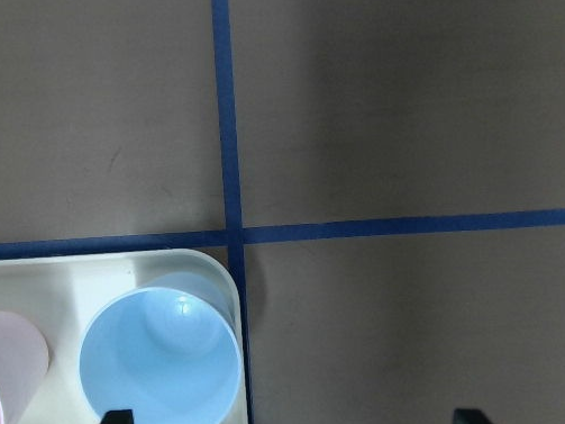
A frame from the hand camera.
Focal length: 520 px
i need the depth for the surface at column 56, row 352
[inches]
12 inches, roughly.

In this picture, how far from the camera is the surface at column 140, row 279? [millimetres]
It's about 315 millimetres away.

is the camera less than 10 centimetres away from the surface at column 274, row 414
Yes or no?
No

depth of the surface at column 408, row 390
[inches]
I'd estimate 13 inches.

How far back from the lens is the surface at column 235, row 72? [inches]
Depth: 12 inches.

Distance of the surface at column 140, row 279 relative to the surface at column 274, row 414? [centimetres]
Roughly 12 centimetres in a straight line.

